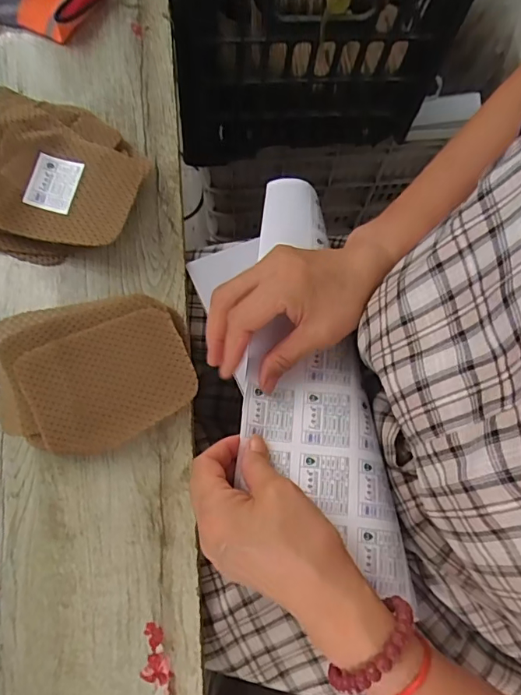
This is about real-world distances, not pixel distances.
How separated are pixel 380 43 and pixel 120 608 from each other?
642mm

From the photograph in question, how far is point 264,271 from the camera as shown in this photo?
0.309 m

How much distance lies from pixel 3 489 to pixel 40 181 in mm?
252

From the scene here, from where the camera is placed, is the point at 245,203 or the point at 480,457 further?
the point at 245,203

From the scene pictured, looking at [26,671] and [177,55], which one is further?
[177,55]

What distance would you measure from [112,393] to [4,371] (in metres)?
0.086

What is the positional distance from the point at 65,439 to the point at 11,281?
0.154m

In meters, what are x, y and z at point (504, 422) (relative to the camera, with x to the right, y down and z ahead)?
(0.100, 0.032, 0.196)

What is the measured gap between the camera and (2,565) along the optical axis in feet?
1.085

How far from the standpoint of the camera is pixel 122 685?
0.313 metres

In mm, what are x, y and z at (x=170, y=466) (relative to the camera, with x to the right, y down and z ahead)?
(-71, 94, 357)

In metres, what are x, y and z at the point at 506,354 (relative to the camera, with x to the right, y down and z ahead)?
(0.106, 0.004, 0.207)

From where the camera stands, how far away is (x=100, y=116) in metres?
0.442

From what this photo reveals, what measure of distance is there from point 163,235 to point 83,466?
205 mm

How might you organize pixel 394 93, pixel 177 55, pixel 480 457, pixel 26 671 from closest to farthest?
pixel 480 457
pixel 26 671
pixel 177 55
pixel 394 93

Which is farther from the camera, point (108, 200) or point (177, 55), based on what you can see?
point (177, 55)

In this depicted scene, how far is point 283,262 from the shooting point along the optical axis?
303mm

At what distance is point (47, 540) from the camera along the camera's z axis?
339 mm

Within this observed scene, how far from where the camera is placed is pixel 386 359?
266 millimetres

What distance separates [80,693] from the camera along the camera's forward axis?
1.023ft

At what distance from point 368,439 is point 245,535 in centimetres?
12.2

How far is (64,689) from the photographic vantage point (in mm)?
312

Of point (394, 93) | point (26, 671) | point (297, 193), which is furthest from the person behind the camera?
point (394, 93)
